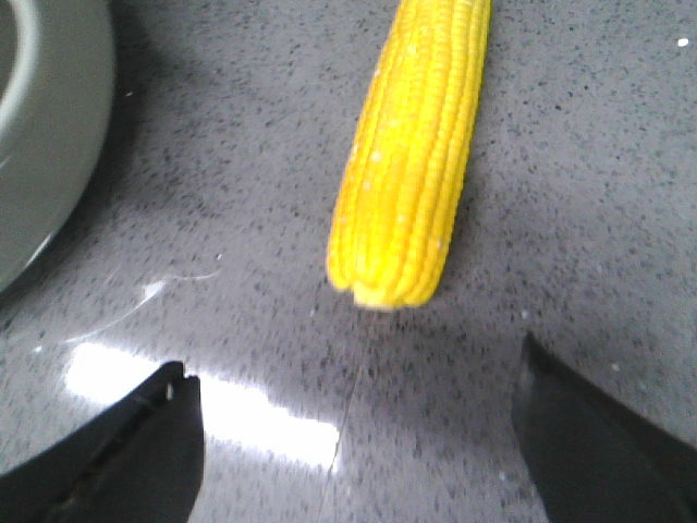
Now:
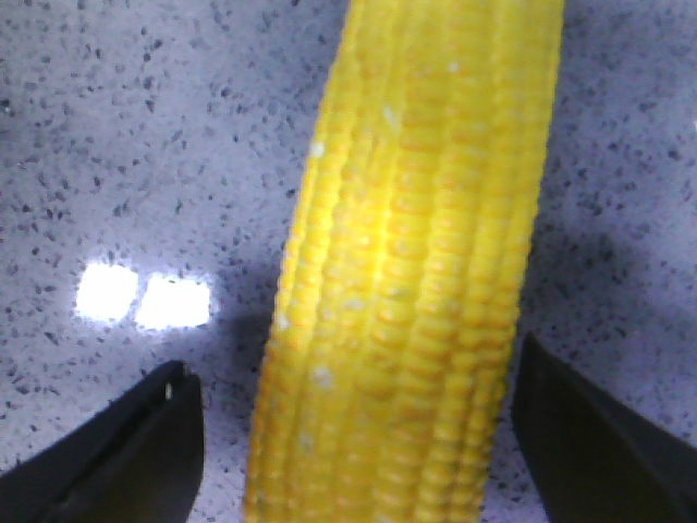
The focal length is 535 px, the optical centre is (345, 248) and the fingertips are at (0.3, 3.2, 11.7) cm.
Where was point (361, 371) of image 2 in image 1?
[393, 151]
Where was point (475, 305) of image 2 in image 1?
[445, 122]
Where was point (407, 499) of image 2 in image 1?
[412, 208]
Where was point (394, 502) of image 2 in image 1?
[406, 209]
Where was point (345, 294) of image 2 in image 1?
[387, 121]
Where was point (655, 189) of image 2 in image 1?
[549, 124]
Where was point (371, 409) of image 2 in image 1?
[397, 167]
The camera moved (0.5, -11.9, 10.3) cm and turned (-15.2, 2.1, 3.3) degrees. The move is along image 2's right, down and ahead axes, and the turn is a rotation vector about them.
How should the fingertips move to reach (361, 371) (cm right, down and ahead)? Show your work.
In image 1: (393, 151)
Lens distortion: small
Without the rotation = (393, 151) rotated by (15.2, -2.1, -3.3) degrees = (366, -9)
Parallax in y = -9 - 371 = -380 px
Pixels from centre = -9 - 248 = -257 px
Depth = (focal length * move down - pixels from centre * move ahead) / parallax = (535 * (-11.9) - (-257) * 10.3) / (-380) = (-6366.5 - (-2647.1)) / (-380) = -3719.4 / (-380) = 9.8 cm
Right of the camera = (x - centre x) * depth / focal length = (361 - 345) * 9.8 / 535 = 0.3 cm
Down from the camera = (y - centre y) * depth / focal length = (371 - 248) * 9.8 / 535 = 2.3 cm
Offset = (right, down, depth) - fingertips = (0.3, 2.3, 9.8) - (0.3, 3.2, 11.7) = (0.0, -0.9, -1.9) cm
Between the fingers? maybe
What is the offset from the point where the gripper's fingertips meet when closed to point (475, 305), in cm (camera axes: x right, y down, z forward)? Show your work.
In image 1: (445, 122)
Lens distortion: small
Without the rotation = (445, 122) rotated by (15.2, -2.1, -3.3) degrees = (422, -46)
Parallax in y = -46 - 305 = -351 px
Pixels from centre = -46 - 248 = -294 px
Depth = (focal length * move down - pixels from centre * move ahead) / parallax = (535 * (-11.9) - (-294) * 10.3) / (-351) = (-6366.5 - (-3028.2)) / (-351) = -3338.3 / (-351) = 9.5 cm
Right of the camera = (x - centre x) * depth / focal length = (475 - 345) * 9.5 / 535 = 2.3 cm
Down from the camera = (y - centre y) * depth / focal length = (305 - 248) * 9.5 / 535 = 1.0 cm
Offset = (right, down, depth) - fingertips = (2.3, 1.0, 9.5) - (0.3, 3.2, 11.7) = (2.0, -2.2, -2.2) cm
Between the fingers? no
